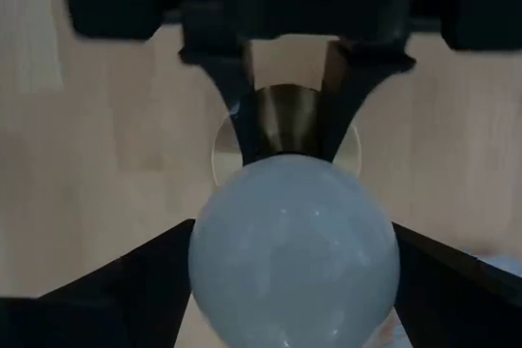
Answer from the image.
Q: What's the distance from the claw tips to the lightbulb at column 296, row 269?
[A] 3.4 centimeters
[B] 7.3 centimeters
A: [A] 3.4 centimeters
